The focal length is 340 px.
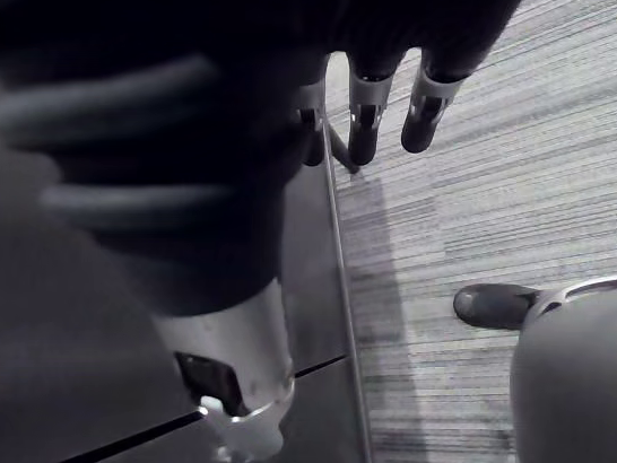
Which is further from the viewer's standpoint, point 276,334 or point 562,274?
point 562,274

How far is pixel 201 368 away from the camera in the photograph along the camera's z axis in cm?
6.9

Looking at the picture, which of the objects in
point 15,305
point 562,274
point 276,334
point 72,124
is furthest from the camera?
point 562,274

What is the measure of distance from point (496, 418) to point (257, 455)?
0.634 meters

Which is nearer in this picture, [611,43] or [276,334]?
[276,334]

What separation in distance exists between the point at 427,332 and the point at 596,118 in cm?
45.9

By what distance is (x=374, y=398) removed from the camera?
0.657 meters

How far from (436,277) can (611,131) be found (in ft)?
1.191

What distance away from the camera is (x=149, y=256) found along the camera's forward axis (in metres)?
0.056

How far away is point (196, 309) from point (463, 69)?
99mm

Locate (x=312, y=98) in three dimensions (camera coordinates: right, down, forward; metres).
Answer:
(0.001, -0.047, 0.122)

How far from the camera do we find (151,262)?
5.7 cm

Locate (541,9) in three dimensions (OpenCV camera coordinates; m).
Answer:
(0.431, -0.410, 0.643)

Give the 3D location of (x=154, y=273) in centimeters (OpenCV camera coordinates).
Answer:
(-2.6, 0.7, 5.8)

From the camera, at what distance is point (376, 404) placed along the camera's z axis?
25.69 inches

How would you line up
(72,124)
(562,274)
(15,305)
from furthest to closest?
(562,274)
(15,305)
(72,124)

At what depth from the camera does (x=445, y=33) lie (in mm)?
73

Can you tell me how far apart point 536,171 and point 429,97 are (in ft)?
1.927

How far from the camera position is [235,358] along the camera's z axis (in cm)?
7.0

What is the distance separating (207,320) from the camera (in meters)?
0.064

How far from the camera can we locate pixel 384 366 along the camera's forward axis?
2.159 feet

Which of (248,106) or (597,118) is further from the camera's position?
(597,118)

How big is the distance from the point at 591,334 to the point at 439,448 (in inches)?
20.97
